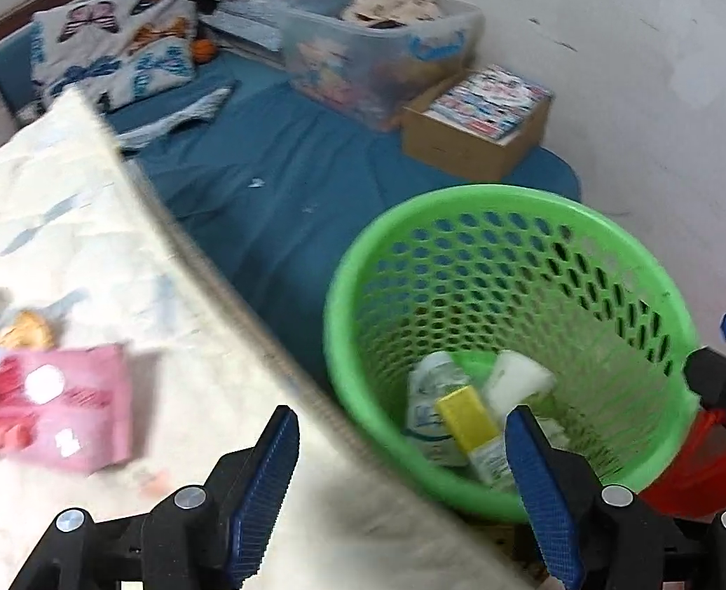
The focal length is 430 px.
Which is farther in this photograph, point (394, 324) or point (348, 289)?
point (394, 324)

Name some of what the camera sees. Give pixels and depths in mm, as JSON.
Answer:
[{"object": "basket", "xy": [511, 210], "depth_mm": 353}, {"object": "pink packet", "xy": [52, 406], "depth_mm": 167}, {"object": "bed", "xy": [71, 220], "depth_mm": 297}]

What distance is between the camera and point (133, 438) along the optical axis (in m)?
0.191

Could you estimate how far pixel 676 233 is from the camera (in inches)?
27.86

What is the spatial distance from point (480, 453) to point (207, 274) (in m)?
0.268

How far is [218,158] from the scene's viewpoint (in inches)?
33.35

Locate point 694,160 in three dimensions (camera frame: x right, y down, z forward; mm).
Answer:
(608, -259, 600)

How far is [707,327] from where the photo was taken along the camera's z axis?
73.7 cm

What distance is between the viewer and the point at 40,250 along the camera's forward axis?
27.9cm

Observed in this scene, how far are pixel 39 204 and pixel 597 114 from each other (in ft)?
2.993

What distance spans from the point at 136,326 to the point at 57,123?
0.345 m

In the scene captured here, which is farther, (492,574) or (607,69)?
(607,69)

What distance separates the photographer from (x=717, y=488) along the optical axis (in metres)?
0.487

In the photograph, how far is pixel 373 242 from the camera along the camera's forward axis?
0.313 m

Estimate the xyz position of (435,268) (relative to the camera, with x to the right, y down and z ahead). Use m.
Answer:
(0.065, -0.025, 0.387)

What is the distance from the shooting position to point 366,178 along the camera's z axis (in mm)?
779

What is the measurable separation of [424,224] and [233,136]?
710 millimetres

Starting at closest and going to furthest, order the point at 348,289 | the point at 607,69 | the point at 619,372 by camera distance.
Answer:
the point at 348,289, the point at 619,372, the point at 607,69
